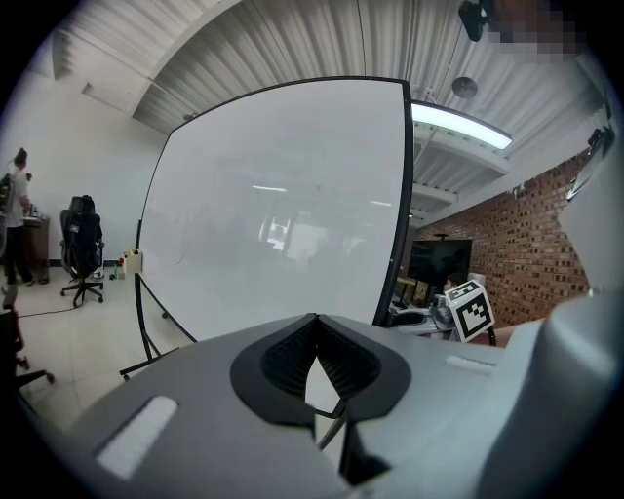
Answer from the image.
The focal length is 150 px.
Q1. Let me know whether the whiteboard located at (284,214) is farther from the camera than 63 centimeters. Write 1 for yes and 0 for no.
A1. 0

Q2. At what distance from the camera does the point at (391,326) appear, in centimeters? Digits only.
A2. 21.9

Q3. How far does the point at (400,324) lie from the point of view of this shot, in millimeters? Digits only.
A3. 221

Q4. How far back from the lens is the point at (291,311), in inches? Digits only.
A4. 11.7

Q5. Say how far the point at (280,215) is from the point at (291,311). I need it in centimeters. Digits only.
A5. 20.3

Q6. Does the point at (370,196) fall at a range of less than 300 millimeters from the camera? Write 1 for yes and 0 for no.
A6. 1

